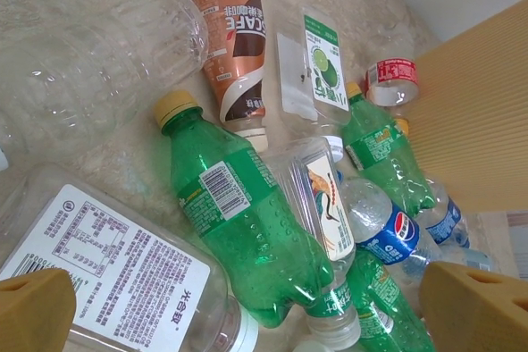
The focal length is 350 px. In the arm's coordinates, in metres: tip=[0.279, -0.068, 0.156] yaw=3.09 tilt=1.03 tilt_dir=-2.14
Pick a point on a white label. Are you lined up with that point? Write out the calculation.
White label: pixel (138, 285)
Where the gripper would land if lowered straight down: (109, 284)
Error right in the image ≈ 0.015 m
Error up in the image ≈ 0.000 m
Image right, in the arm's axes = (cos(yaw), sin(yaw)) = (cos(3.09), sin(3.09)) = (-0.999, 0.052)
Image up, in the arm's axes = (-sin(yaw), cos(yaw)) = (-0.052, -0.999)
Move = error right × image right + error up × image up = 0.015 × (-0.999, 0.052) + 0.000 × (-0.052, -0.999) = (-0.015, 0.001) m
Target = tip + move = (0.279, -0.068) + (-0.015, 0.001) = (0.264, -0.067) m
Length of the move = √((-0.015)² + 0.001²) = 0.015 m
Lined up (within 0.02 m)? 0.015 < 0.02, so yes
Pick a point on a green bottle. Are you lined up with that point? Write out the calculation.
Green bottle: pixel (230, 197)
Where the gripper would land if lowered straight down: (109, 284)
Error right in the image ≈ 0.057 m
Error up in the image ≈ 0.048 m
Image right, in the arm's axes = (cos(yaw), sin(yaw)) = (cos(3.09), sin(3.09)) = (-0.999, 0.052)
Image up, in the arm's axes = (-sin(yaw), cos(yaw)) = (-0.052, -0.999)
Move = error right × image right + error up × image up = 0.057 × (-0.999, 0.052) + 0.048 × (-0.052, -0.999) = (-0.059, -0.045) m
Target = tip + move = (0.279, -0.068) + (-0.059, -0.045) = (0.220, -0.113) m
Length of the move = √((-0.059)² + (-0.045)²) = 0.074 m
Lined up (within 0.02 m)? 0.074 ≥ 0.02, so no
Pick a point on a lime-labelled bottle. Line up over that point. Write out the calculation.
Lime-labelled bottle: pixel (396, 338)
Where the gripper would land if lowered straight down: (109, 284)
Error right in the image ≈ 0.254 m
Error up in the image ≈ -0.039 m
Image right, in the arm's axes = (cos(yaw), sin(yaw)) = (cos(3.09), sin(3.09)) = (-0.999, 0.052)
Image up, in the arm's axes = (-sin(yaw), cos(yaw)) = (-0.052, -0.999)
Move = error right × image right + error up × image up = 0.254 × (-0.999, 0.052) + (-0.039) × (-0.052, -0.999) = (-0.252, 0.052) m
Target = tip + move = (0.279, -0.068) + (-0.252, 0.052) = (0.027, -0.016) m
Length of the move = √((-0.252)² + 0.052²) = 0.257 m
Lined up before moving (within 0.02 m)? 0.257 ≥ 0.02, so no
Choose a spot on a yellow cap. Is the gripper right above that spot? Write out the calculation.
Yellow cap: pixel (179, 101)
Where the gripper would land if lowered straight down: (109, 284)
Error right in the image ≈ 0.033 m
Error up in the image ≈ 0.116 m
Image right, in the arm's axes = (cos(yaw), sin(yaw)) = (cos(3.09), sin(3.09)) = (-0.999, 0.052)
Image up, in the arm's axes = (-sin(yaw), cos(yaw)) = (-0.052, -0.999)
Move = error right × image right + error up × image up = 0.033 × (-0.999, 0.052) + 0.116 × (-0.052, -0.999) = (-0.039, -0.114) m
Target = tip + move = (0.279, -0.068) + (-0.039, -0.114) = (0.240, -0.182) m
Length of the move = √((-0.039)² + (-0.114)²) = 0.120 m
Lined up (within 0.02 m)? 0.120 ≥ 0.02, so no
